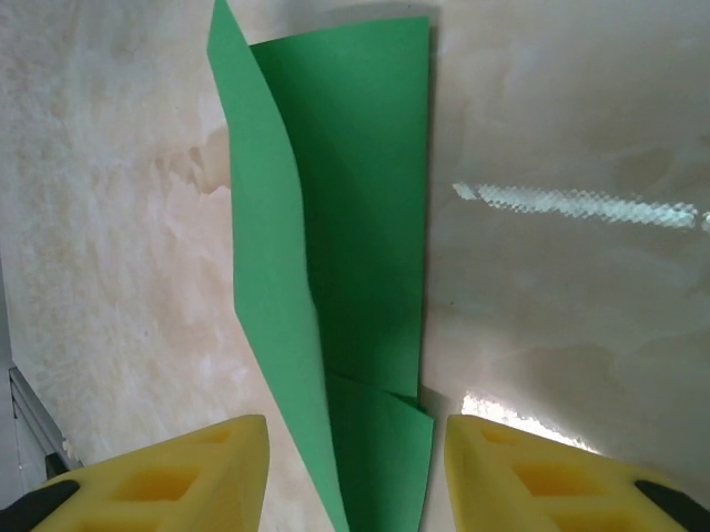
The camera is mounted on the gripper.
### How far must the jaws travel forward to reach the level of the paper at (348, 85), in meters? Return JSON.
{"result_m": 0.059}

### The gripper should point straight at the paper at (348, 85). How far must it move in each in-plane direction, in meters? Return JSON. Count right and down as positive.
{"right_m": -0.002, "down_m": -0.066}

